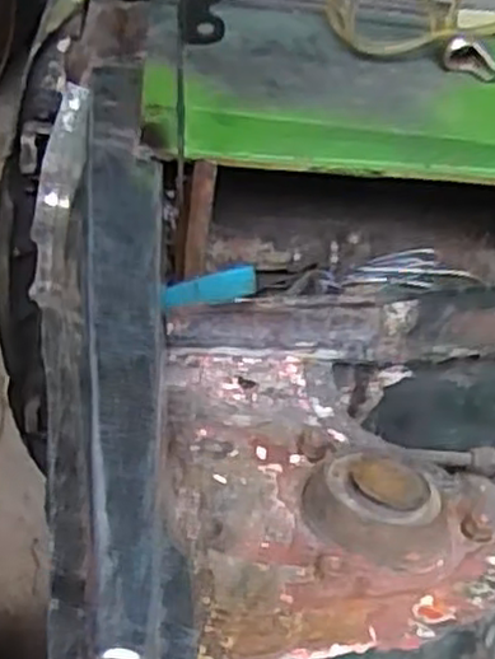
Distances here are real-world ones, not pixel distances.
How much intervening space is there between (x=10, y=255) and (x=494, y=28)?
481mm

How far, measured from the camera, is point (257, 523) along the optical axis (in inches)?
17.03

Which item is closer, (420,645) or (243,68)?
(420,645)

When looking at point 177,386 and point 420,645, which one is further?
point 177,386

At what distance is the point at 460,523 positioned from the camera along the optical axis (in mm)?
464

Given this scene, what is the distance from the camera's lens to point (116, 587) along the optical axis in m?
0.35

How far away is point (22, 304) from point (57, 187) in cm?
21.1

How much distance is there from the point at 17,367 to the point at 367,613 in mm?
659

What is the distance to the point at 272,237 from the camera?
78.5cm

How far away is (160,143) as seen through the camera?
0.65 m

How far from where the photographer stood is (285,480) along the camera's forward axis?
466 millimetres

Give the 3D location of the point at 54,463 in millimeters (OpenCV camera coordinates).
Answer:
(-99, 68, 431)

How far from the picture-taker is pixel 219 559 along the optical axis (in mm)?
403

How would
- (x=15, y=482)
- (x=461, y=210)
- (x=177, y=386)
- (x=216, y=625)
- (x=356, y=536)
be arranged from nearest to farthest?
(x=216, y=625) → (x=356, y=536) → (x=177, y=386) → (x=461, y=210) → (x=15, y=482)

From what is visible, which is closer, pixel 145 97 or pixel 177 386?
pixel 177 386

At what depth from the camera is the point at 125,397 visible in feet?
1.47

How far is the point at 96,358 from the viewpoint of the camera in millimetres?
466

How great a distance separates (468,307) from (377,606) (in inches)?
10.17

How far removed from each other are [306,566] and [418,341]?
9.27 inches

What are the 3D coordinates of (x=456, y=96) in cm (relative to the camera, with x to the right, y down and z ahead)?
(15.5, -17.4, 70.0)

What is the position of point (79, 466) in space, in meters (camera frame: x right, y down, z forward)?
(-0.085, 0.069, 0.429)

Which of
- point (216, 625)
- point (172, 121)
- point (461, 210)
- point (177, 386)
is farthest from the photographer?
point (461, 210)

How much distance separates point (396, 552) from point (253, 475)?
8.7 centimetres
